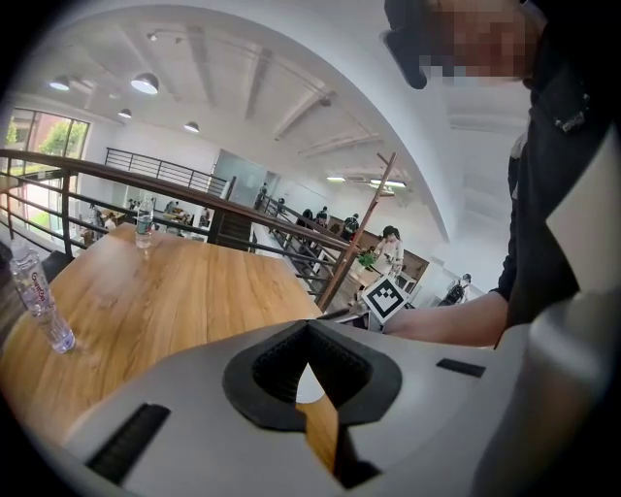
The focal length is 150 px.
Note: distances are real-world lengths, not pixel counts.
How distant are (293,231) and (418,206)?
4468 millimetres

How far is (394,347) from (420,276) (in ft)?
14.887

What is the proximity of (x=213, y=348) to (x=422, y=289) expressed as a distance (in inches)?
178.94

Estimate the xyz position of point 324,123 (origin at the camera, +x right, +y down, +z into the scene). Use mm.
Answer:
(437, -3303, 3169)

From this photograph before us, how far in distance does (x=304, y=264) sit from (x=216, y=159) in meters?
5.028

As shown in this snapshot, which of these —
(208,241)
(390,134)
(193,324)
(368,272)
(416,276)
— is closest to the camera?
(193,324)

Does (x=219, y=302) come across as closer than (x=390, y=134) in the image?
Yes

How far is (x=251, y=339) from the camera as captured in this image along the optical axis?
0.247ft

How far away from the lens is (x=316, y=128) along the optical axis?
3530 mm

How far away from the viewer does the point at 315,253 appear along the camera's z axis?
223.1 centimetres

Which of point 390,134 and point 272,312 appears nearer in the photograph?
point 272,312

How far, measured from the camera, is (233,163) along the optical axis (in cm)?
467.5

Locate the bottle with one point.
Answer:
[40,295]

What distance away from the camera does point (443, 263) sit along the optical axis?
293.4cm

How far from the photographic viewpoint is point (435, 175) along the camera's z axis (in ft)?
4.689

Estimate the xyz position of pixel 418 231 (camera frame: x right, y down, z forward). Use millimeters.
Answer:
(3173, -488, 3605)

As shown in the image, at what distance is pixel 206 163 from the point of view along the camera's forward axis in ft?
13.546

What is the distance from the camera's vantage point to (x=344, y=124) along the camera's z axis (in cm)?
287.0
